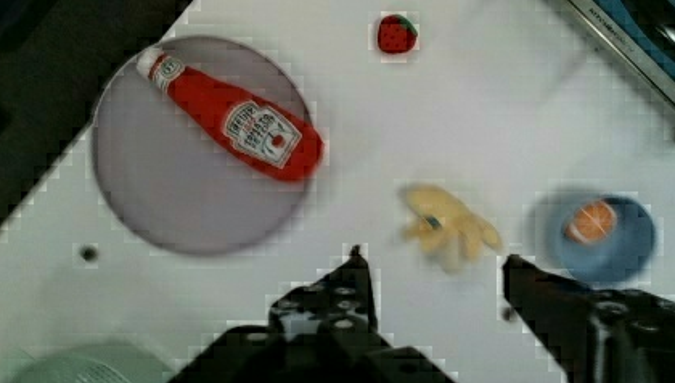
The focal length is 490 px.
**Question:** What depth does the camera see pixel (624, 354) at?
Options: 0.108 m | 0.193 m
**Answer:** 0.108 m

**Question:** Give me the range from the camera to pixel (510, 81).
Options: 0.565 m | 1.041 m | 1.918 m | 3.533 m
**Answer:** 0.565 m

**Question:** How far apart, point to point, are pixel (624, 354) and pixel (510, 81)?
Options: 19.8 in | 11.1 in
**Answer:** 19.8 in

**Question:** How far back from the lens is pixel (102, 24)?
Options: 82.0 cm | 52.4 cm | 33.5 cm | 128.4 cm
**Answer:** 128.4 cm

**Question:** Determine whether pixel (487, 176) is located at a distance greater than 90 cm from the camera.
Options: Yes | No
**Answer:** No

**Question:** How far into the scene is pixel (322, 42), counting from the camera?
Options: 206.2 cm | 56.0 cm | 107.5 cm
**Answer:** 56.0 cm

